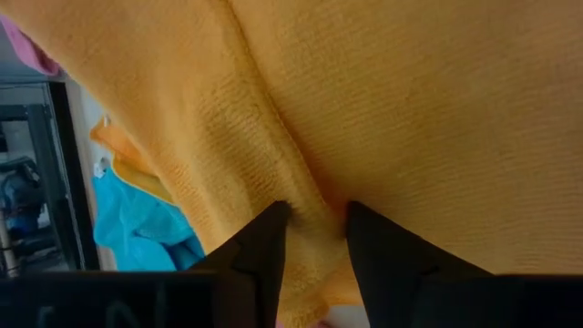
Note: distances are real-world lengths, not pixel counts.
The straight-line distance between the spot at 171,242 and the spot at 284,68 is 196mm.
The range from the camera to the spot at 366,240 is 84mm.
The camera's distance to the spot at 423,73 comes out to 84mm.
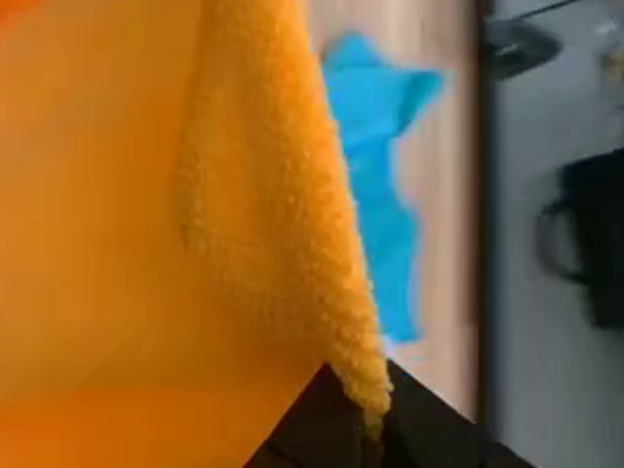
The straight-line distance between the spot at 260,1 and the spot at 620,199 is 2473mm.
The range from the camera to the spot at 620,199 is 2342mm.
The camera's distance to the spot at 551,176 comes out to 2457mm.
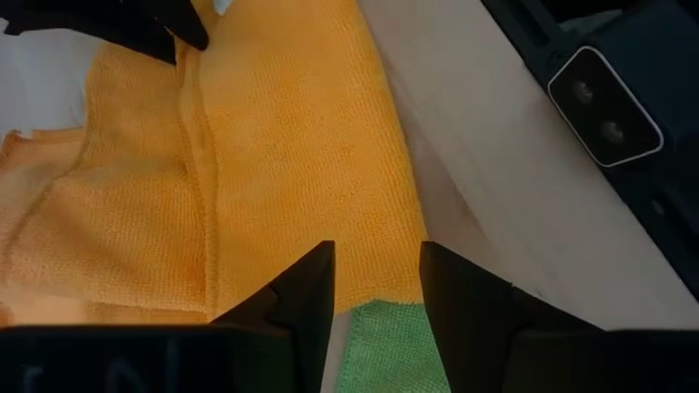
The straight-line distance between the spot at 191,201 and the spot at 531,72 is 186mm.
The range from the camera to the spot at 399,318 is 170mm.
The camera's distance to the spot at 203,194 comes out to 192mm.
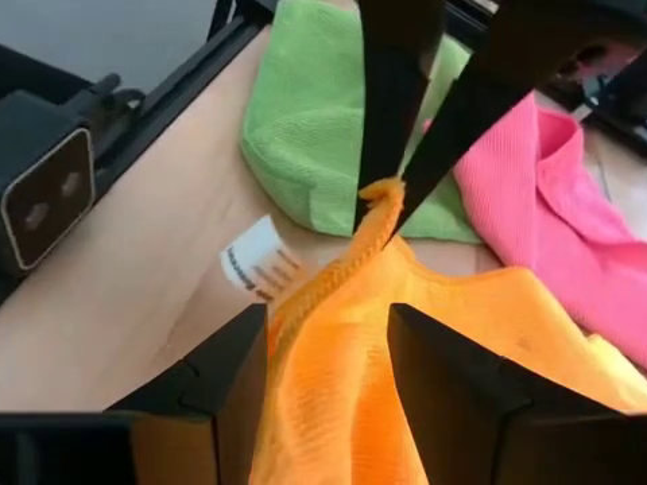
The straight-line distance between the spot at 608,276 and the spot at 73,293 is 318mm.
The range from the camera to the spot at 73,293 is 162mm.
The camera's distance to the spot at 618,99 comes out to 487mm.
